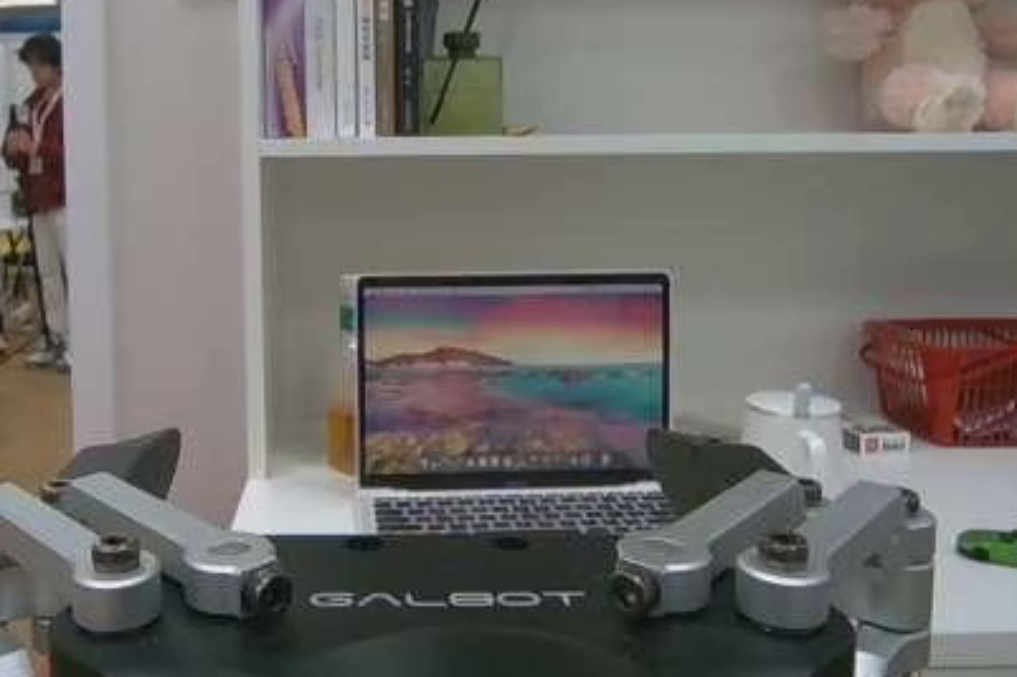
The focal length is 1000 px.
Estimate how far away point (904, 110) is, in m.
1.063
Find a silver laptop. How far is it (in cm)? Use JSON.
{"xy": [516, 389], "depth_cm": 95.4}
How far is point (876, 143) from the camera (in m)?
0.996
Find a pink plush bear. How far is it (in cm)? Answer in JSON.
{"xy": [926, 29], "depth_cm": 111.6}
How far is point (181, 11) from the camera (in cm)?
123.1
